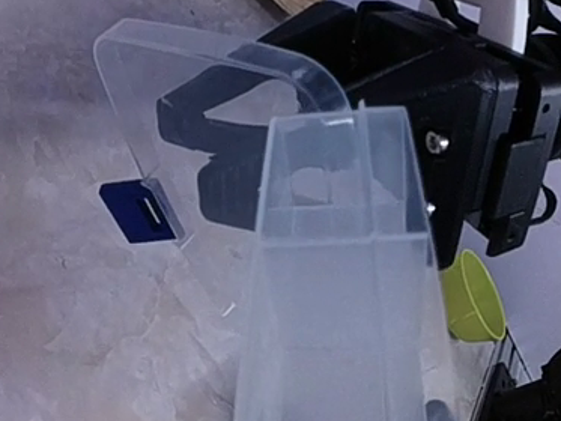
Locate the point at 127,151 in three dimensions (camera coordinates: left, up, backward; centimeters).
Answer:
(9.1, 3.4, -30.6)

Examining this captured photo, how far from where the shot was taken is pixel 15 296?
0.698 feet

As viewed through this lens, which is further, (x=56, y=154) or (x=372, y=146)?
(x=56, y=154)

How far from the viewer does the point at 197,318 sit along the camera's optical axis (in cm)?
29.6

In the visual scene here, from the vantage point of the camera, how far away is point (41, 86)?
27.0 cm

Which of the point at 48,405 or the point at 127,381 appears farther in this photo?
the point at 127,381

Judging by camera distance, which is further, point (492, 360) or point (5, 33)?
point (492, 360)

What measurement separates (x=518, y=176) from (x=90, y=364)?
196 mm

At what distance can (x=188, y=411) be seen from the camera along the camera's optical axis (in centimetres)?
26.0

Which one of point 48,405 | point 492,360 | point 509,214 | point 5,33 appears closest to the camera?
point 509,214

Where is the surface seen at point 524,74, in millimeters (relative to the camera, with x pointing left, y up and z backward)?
(-69, 38, -137)

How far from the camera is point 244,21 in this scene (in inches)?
19.85

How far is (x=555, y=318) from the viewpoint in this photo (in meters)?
0.718

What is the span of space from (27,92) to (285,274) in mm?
235

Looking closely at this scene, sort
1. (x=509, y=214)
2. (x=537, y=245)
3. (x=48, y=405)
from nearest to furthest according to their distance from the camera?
(x=509, y=214), (x=48, y=405), (x=537, y=245)

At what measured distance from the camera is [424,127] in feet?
0.446

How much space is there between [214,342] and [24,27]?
0.211m

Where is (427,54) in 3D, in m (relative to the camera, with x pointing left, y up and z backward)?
(-0.040, 0.043, -0.138)

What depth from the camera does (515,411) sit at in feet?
1.771

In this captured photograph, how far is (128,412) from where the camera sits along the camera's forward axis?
23.2 centimetres

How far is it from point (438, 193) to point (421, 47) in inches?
1.77

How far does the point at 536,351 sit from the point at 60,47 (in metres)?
0.762

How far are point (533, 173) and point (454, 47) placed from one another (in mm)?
46
